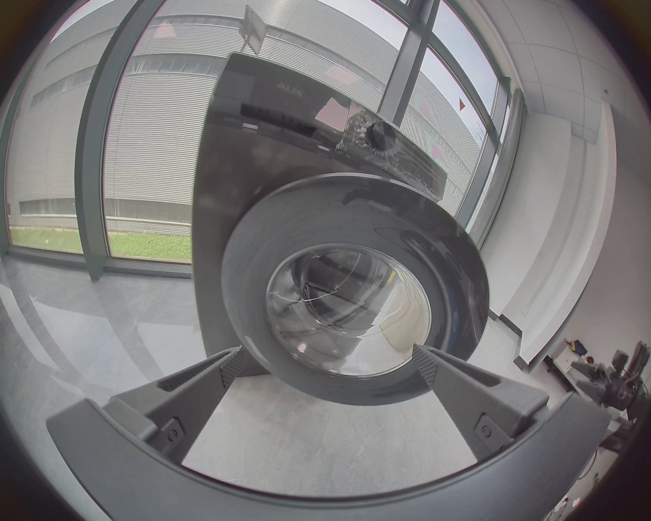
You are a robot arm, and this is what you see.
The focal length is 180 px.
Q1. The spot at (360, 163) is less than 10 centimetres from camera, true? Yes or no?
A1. No

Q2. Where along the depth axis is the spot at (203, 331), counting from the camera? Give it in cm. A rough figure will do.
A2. Around 36 centimetres

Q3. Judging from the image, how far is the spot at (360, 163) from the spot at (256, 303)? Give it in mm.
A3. Around 334 millimetres

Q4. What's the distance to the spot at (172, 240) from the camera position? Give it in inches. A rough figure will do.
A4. Around 30 inches

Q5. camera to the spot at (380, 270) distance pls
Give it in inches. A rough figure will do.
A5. Around 20 inches

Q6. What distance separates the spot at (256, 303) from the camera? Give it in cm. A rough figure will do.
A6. Around 32 centimetres

